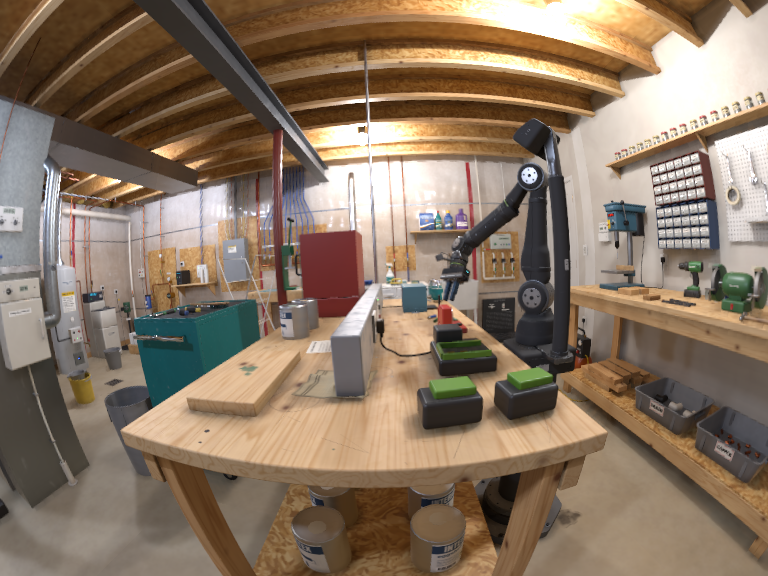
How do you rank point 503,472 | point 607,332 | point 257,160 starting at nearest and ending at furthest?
1. point 503,472
2. point 607,332
3. point 257,160

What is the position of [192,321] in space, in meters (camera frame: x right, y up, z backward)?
(-0.872, -0.153, -1.172)

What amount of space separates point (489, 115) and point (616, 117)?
1.290 m

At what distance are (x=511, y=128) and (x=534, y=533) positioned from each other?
12.465 ft

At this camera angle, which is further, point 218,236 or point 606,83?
point 218,236

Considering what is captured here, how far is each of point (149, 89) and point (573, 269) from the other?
4.568 metres

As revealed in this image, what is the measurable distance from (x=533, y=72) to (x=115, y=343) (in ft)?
20.091

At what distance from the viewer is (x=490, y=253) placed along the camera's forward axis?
402.4cm

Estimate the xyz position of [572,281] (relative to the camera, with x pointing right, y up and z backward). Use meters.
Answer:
(2.173, 0.075, -2.998)

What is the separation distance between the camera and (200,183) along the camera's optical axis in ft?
12.225

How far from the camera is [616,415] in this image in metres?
1.397

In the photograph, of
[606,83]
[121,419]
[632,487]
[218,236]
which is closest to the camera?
[632,487]

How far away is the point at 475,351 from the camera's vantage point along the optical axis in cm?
64.7

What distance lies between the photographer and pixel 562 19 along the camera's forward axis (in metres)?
0.899

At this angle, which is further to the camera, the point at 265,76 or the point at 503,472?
the point at 265,76

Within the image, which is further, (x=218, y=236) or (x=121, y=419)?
(x=218, y=236)

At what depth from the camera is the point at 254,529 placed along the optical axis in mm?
981

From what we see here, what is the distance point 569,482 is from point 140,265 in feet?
20.188

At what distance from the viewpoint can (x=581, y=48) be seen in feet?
4.605

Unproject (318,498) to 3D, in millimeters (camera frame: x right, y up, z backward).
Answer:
(-222, -712, -828)

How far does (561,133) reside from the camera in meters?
2.746

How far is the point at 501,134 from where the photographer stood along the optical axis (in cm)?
306.9

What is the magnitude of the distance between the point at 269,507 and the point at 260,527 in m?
0.148
